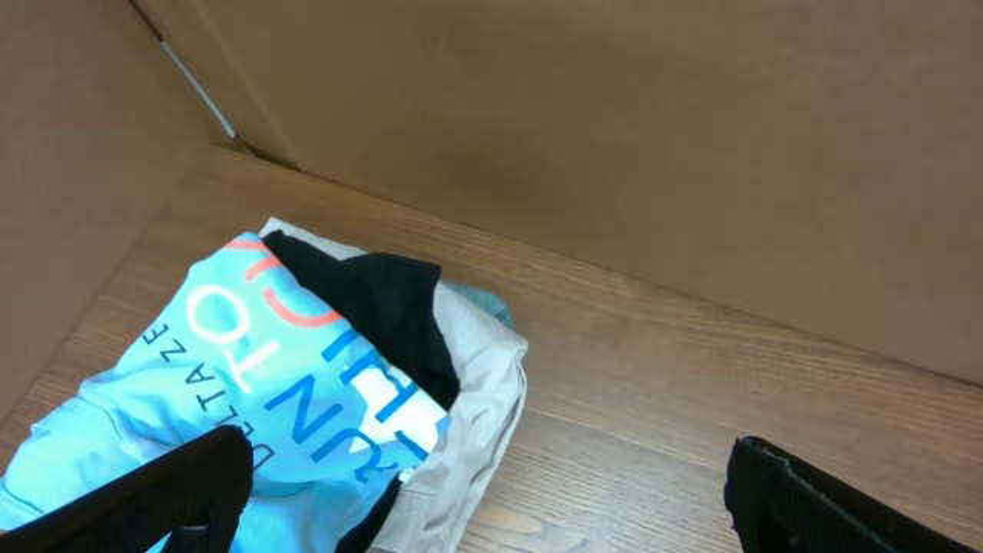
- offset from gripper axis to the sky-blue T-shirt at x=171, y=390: left 18.0 cm and down 10.7 cm
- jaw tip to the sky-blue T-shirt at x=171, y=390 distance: 25.8 cm
